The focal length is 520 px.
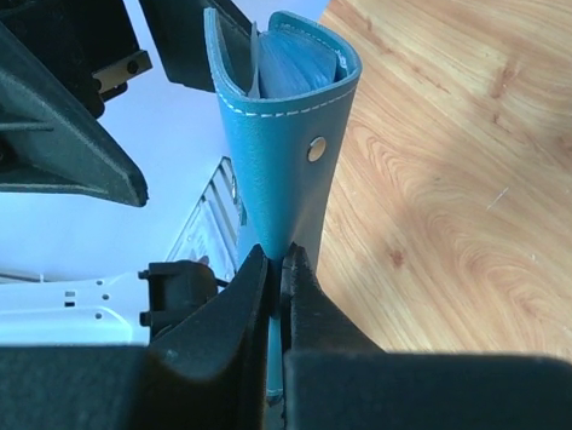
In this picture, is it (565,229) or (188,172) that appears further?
(188,172)

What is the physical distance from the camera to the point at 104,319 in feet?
1.48

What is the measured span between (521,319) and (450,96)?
0.20m

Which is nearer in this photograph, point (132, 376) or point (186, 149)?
point (132, 376)

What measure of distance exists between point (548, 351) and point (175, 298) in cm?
30.4

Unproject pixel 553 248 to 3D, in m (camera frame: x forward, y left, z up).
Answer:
(0.335, -0.175, -0.022)

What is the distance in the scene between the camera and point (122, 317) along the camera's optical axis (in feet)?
1.50

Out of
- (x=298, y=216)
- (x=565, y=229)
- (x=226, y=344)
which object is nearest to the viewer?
(x=226, y=344)

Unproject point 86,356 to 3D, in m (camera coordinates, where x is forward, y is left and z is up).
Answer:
(0.035, 0.013, -0.009)

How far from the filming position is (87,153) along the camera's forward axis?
15.2 centimetres

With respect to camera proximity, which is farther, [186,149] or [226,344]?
[186,149]

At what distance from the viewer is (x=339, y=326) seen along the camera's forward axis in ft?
0.29

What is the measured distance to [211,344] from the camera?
81 millimetres

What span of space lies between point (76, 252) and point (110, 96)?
628 millimetres

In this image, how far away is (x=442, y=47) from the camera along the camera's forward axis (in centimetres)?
46.2

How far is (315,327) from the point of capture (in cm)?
8.9

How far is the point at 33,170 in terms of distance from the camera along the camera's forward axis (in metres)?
0.18

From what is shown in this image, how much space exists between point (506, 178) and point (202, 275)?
0.935 ft

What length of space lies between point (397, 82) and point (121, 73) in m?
0.34

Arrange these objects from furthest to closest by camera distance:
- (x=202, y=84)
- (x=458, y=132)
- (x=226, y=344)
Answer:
(x=458, y=132) → (x=202, y=84) → (x=226, y=344)

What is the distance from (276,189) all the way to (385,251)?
0.35m

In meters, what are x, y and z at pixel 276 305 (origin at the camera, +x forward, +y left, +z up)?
(0.100, 0.002, -0.017)

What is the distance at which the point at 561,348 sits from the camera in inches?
12.47
